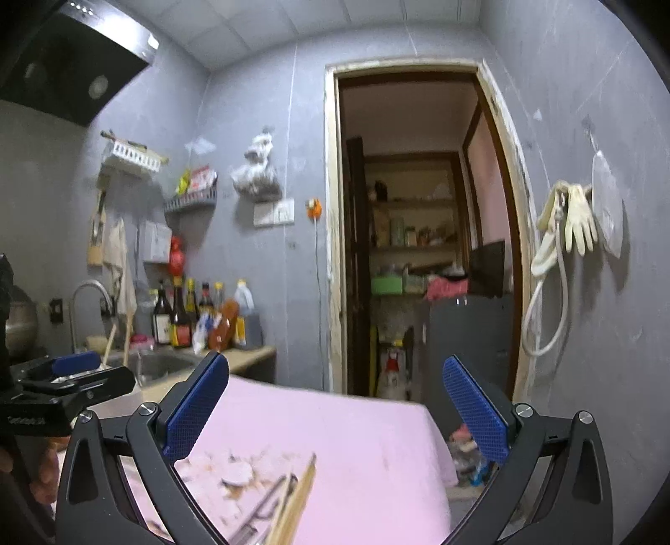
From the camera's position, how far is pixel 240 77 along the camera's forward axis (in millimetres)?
1030

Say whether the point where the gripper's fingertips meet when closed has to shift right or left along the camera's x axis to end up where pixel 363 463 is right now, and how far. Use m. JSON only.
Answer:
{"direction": "right", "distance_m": 0.041}

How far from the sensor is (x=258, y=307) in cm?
95.1

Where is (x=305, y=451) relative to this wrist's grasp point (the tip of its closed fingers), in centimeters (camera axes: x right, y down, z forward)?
(-4.0, 21.0, 18.1)

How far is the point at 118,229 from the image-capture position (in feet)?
2.354

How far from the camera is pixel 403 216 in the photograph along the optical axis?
2.124 meters

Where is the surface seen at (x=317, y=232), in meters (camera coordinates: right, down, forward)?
(-0.052, -0.165, 0.901)

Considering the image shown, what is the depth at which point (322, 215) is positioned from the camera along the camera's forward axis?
0.898 meters

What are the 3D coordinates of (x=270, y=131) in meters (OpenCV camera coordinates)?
(-0.266, -0.637, 0.958)

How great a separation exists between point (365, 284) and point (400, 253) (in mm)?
512

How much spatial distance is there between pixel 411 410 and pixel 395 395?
141.0 centimetres

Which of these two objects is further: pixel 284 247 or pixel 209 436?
pixel 284 247

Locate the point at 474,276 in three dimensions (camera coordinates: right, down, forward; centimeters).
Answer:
(90.8, -2.4, 147.4)

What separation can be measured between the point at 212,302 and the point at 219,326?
20.1 cm

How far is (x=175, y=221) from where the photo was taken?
105.1 cm

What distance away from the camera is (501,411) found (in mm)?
63

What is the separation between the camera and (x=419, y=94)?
1.479 m

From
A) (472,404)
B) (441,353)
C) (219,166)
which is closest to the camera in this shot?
(472,404)

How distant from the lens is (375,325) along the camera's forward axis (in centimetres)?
211.3

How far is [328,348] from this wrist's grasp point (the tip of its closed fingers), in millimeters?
786

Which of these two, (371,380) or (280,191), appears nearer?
(280,191)

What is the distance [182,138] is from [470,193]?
204.3cm

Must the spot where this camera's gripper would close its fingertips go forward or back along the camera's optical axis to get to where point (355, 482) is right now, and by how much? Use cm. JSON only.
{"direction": "forward", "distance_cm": 11.0}

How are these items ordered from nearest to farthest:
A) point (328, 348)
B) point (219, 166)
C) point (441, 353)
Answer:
point (328, 348), point (219, 166), point (441, 353)

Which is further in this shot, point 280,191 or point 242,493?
point 280,191

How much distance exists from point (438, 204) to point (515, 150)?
134.1 cm

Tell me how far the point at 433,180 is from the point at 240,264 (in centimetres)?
183.4
